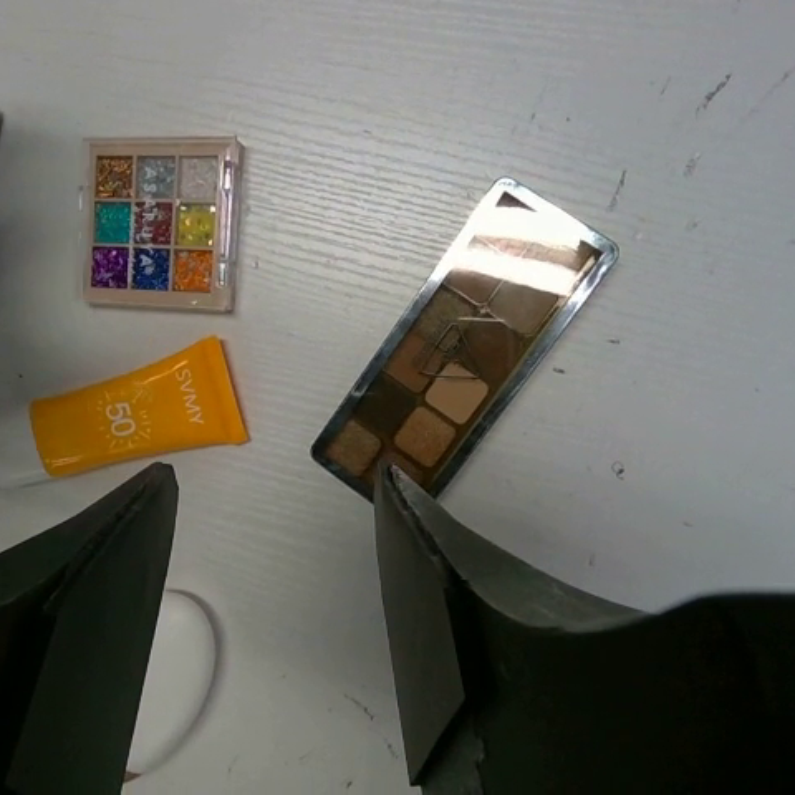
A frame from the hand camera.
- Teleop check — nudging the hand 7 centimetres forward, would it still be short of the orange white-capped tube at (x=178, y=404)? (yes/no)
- Yes.
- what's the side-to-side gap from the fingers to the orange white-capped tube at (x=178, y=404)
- 4.6 centimetres left.
